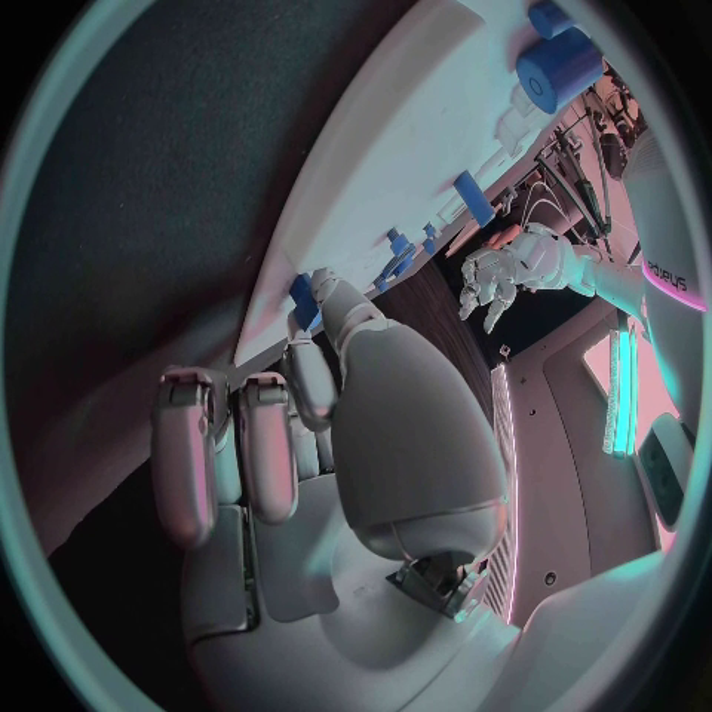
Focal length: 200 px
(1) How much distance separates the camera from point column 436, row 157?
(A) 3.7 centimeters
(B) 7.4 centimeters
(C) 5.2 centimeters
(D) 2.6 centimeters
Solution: (B)
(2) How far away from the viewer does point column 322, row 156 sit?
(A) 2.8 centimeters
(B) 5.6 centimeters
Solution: (B)
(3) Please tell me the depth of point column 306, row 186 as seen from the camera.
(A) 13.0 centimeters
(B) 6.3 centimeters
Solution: (B)
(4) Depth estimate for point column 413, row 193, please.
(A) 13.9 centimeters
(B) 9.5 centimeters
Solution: (B)
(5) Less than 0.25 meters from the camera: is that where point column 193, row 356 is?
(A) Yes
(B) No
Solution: (A)
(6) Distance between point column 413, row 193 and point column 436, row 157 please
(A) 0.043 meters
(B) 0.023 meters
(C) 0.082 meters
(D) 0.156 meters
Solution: (B)
